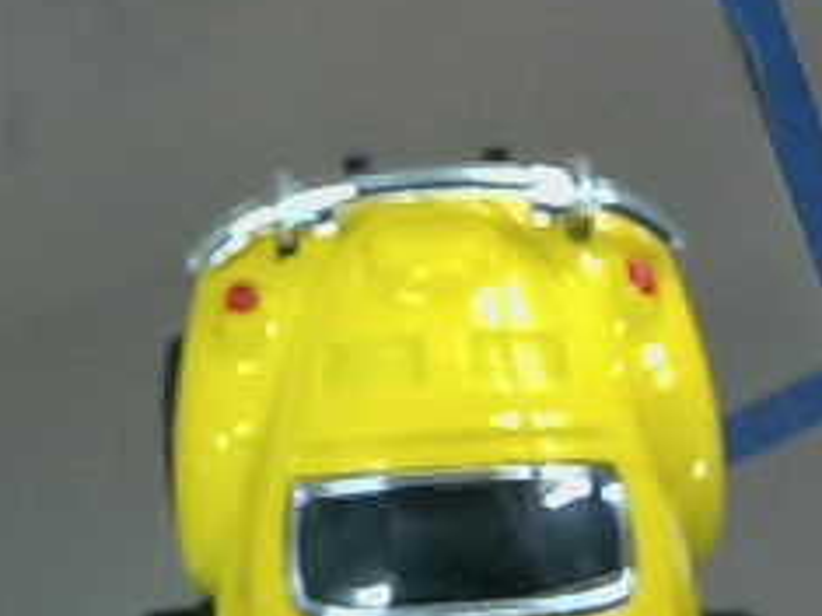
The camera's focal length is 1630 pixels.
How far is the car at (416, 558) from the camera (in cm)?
13.8
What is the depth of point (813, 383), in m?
0.30
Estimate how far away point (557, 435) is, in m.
0.13
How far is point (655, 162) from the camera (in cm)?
28.6
